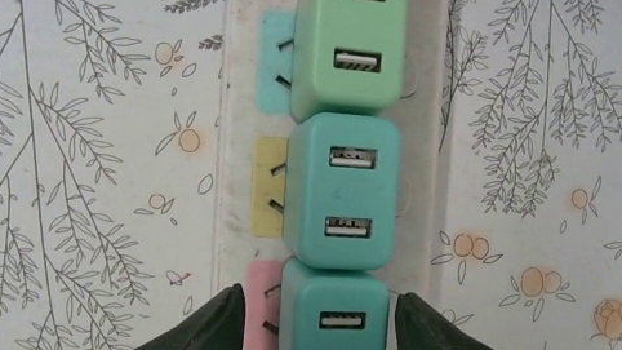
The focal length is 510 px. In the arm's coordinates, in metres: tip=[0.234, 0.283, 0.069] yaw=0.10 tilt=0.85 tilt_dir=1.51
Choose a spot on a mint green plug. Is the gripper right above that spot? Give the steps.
Mint green plug: at (352, 32)
Where the gripper would land: (319, 302)
Error right in the picture ≈ 0.005 m
Error up in the picture ≈ 0.072 m
Picture right, in the arm's axes = (cos(yaw), sin(yaw)) = (cos(0.10), sin(0.10)) = (0.995, 0.100)
Picture up, in the arm's axes = (-sin(yaw), cos(yaw)) = (-0.100, 0.995)
Move = error right * picture right + error up * picture up = 0.005 * (0.995, 0.100) + 0.072 * (-0.100, 0.995) = (-0.002, 0.072) m
Target = tip + move = (0.234, 0.283) + (-0.002, 0.072) = (0.232, 0.355) m
Length of the move = sqrt((-0.002)^2 + 0.072^2) = 0.072 m
Lined up (within 0.02 m)? 0.072 >= 0.02, so no
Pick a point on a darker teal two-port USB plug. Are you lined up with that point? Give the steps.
Darker teal two-port USB plug: at (333, 342)
Where the gripper would land: (319, 302)
Error right in the picture ≈ 0.001 m
Error up in the picture ≈ -0.008 m
Picture right, in the arm's axes = (cos(yaw), sin(yaw)) = (cos(0.10), sin(0.10)) = (0.995, 0.100)
Picture up, in the arm's axes = (-sin(yaw), cos(yaw)) = (-0.100, 0.995)
Move = error right * picture right + error up * picture up = 0.001 * (0.995, 0.100) + (-0.008) * (-0.100, 0.995) = (0.002, -0.008) m
Target = tip + move = (0.234, 0.283) + (0.002, -0.008) = (0.236, 0.275) m
Length of the move = sqrt(0.002^2 + (-0.008)^2) = 0.008 m
Lined up (within 0.02 m)? 0.008 < 0.02, so yes
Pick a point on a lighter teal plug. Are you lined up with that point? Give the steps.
Lighter teal plug: at (342, 194)
Where the gripper would land: (319, 302)
Error right in the picture ≈ 0.003 m
Error up in the picture ≈ 0.031 m
Picture right, in the arm's axes = (cos(yaw), sin(yaw)) = (cos(0.10), sin(0.10)) = (0.995, 0.100)
Picture up, in the arm's axes = (-sin(yaw), cos(yaw)) = (-0.100, 0.995)
Move = error right * picture right + error up * picture up = 0.003 * (0.995, 0.100) + 0.031 * (-0.100, 0.995) = (0.000, 0.031) m
Target = tip + move = (0.234, 0.283) + (0.000, 0.031) = (0.234, 0.314) m
Length of the move = sqrt(0.000^2 + 0.031^2) = 0.031 m
Lined up (within 0.02 m)? 0.031 >= 0.02, so no
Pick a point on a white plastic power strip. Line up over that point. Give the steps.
White plastic power strip: at (432, 187)
Where the gripper would land: (319, 302)
Error right in the picture ≈ 0.046 m
Error up in the picture ≈ 0.036 m
Picture right, in the arm's axes = (cos(yaw), sin(yaw)) = (cos(0.10), sin(0.10)) = (0.995, 0.100)
Picture up, in the arm's axes = (-sin(yaw), cos(yaw)) = (-0.100, 0.995)
Move = error right * picture right + error up * picture up = 0.046 * (0.995, 0.100) + 0.036 * (-0.100, 0.995) = (0.042, 0.040) m
Target = tip + move = (0.234, 0.283) + (0.042, 0.040) = (0.276, 0.323) m
Length of the move = sqrt(0.042^2 + 0.040^2) = 0.058 m
Lined up before the move (within 0.02 m)? 0.058 >= 0.02, so no
